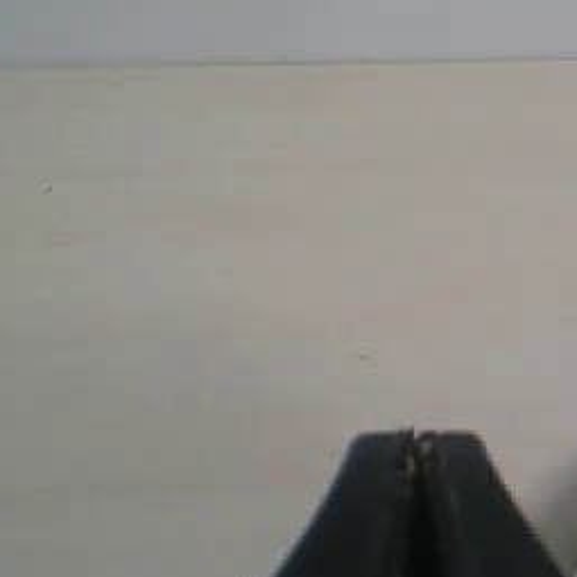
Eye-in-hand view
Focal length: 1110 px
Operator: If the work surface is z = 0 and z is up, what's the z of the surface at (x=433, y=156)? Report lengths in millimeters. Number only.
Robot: 0
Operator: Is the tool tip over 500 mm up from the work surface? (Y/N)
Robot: N
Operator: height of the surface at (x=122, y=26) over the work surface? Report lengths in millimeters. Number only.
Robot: 23
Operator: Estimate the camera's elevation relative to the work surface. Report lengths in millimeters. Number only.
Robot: 296
